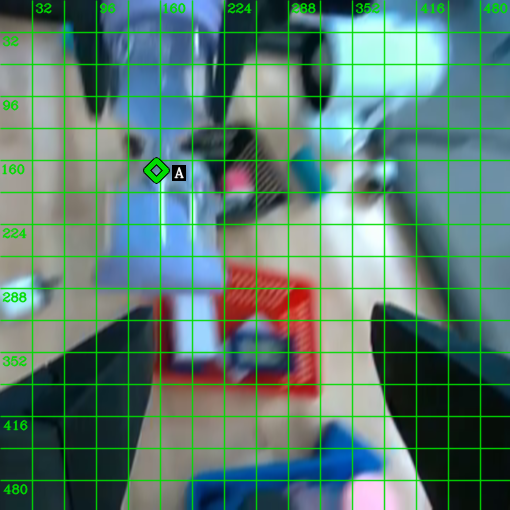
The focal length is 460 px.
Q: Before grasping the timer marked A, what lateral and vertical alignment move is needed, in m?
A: The move is 0.033m to the left and 0.028m up.
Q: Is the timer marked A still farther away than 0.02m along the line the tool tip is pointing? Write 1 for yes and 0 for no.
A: 1
